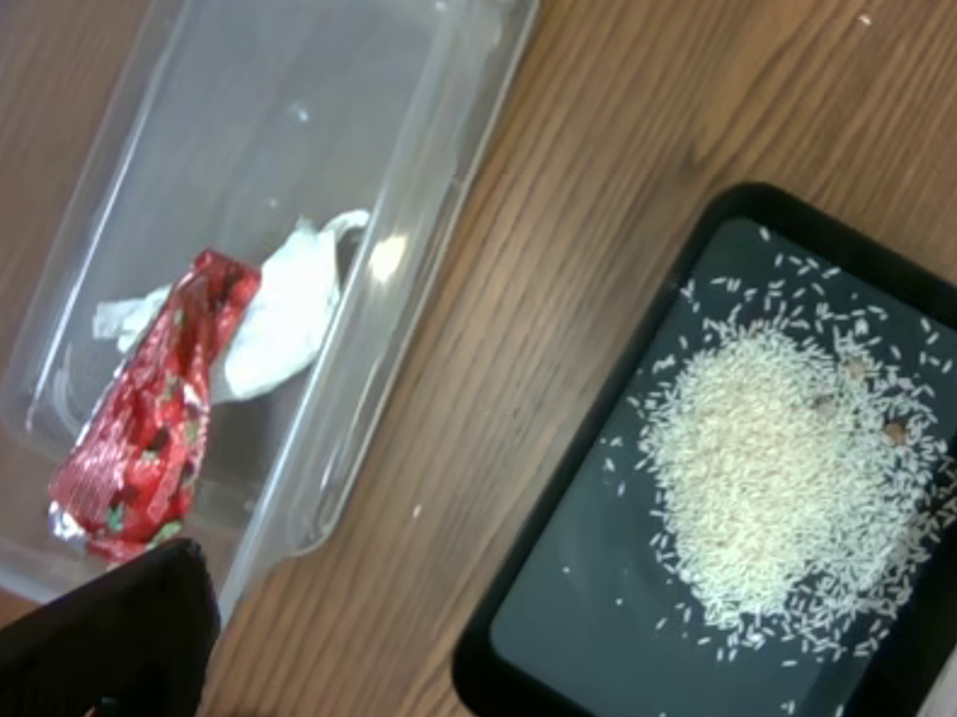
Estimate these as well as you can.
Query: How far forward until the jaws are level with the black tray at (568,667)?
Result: 0.200 m
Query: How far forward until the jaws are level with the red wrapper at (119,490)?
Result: 0.189 m
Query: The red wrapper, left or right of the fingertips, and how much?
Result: Left 0.195 m
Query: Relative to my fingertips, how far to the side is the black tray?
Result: Left 0.010 m
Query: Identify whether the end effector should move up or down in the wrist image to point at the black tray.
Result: Down
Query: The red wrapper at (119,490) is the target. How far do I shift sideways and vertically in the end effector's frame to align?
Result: Left 0.195 m, down 0.138 m
